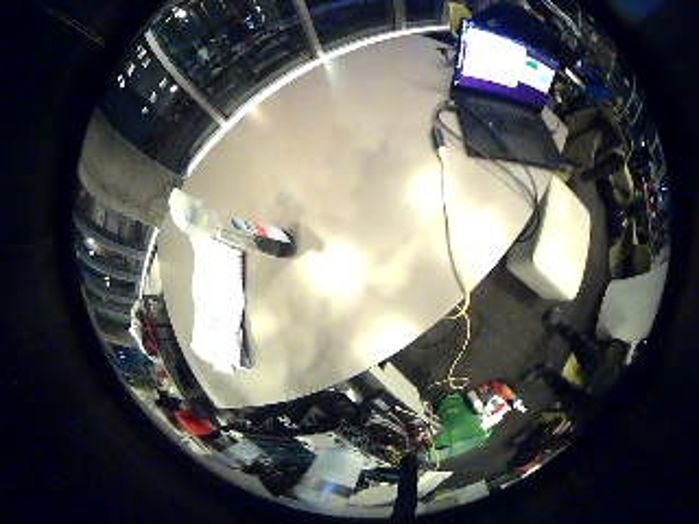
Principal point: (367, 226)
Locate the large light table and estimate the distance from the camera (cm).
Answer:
(361, 186), 34.7 cm

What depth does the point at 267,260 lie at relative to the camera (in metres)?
0.327

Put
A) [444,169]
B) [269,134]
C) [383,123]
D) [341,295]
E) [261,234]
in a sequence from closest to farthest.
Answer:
[261,234] < [341,295] < [444,169] < [383,123] < [269,134]

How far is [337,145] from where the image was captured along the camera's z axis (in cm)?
39.1

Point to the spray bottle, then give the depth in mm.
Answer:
[234,225], 190 mm

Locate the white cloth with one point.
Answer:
(219, 304)

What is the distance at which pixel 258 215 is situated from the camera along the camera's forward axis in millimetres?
364

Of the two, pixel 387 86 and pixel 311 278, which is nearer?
pixel 311 278

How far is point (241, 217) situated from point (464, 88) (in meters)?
0.746

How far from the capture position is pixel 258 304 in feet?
0.983

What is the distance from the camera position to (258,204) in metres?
0.373

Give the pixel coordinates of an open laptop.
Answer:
(499, 79)

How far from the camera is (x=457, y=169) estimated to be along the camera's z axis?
33.1cm

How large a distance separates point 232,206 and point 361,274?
0.421 metres

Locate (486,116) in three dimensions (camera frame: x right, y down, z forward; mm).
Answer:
(318, -283, 348)

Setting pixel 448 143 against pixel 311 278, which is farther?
pixel 448 143

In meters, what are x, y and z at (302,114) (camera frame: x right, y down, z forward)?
(-0.223, -0.338, 0.454)

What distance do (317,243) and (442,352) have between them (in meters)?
1.024

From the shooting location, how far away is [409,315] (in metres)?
0.262

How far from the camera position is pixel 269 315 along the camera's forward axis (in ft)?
0.950

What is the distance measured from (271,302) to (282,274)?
71 mm
